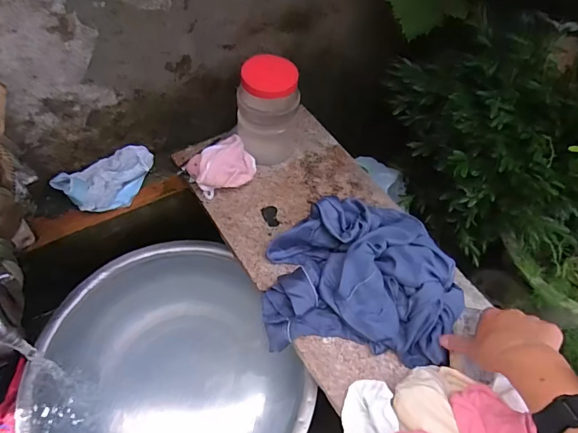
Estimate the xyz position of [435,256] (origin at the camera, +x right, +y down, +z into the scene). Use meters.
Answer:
(0.210, 0.058, 0.594)

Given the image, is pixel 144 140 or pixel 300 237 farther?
pixel 144 140

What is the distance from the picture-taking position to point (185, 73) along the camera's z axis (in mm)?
673

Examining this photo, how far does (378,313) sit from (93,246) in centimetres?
49.2

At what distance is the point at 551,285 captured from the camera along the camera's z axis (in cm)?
76.7

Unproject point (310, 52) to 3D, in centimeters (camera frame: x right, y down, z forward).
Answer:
(3.9, -30.1, 75.9)

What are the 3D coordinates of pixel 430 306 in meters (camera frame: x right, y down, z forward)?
(0.192, 0.122, 0.558)

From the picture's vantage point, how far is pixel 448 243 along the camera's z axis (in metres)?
0.874

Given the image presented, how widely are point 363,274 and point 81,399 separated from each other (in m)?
0.465

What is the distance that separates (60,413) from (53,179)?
0.358 m

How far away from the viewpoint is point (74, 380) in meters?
0.640

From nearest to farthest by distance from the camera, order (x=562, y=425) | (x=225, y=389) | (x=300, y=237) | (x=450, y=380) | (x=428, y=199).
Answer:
(x=562, y=425) → (x=450, y=380) → (x=300, y=237) → (x=225, y=389) → (x=428, y=199)

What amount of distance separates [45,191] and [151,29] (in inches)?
12.89

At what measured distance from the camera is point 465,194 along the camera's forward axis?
683mm

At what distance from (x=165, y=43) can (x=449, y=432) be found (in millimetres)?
631

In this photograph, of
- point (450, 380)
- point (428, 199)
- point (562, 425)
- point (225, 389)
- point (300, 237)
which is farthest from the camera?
point (428, 199)

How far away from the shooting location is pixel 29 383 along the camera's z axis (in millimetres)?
631

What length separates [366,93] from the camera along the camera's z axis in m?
1.119

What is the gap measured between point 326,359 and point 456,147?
0.401 meters

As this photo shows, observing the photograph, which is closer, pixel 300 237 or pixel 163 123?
pixel 300 237

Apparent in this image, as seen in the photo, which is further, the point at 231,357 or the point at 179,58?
the point at 231,357

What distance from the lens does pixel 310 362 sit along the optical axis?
567mm

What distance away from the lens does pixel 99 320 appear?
2.357 feet
